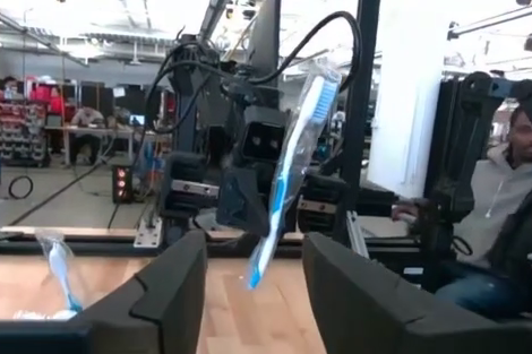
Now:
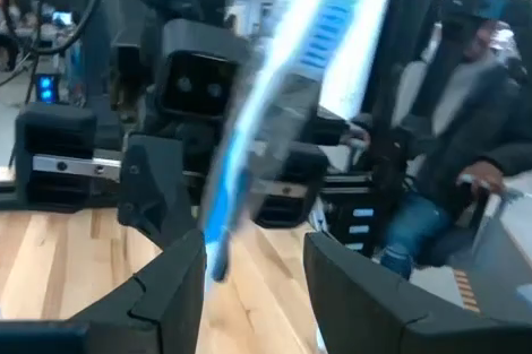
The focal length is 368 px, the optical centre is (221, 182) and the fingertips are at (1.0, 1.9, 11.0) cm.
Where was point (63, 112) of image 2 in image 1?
[189, 154]
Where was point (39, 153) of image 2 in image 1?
[175, 179]
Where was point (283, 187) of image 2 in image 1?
[319, 205]
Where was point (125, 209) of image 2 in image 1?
[221, 213]
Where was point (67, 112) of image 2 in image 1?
[191, 154]
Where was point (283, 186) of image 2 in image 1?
[319, 204]
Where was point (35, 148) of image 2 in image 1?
[174, 176]
